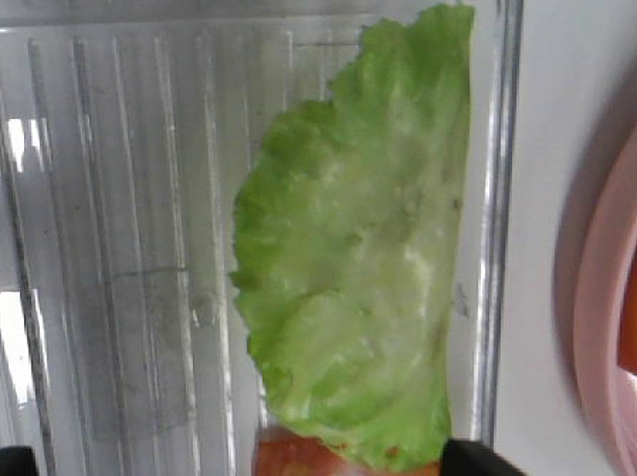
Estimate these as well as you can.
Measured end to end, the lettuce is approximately 3.7 inches.
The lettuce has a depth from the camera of 6.1 inches.
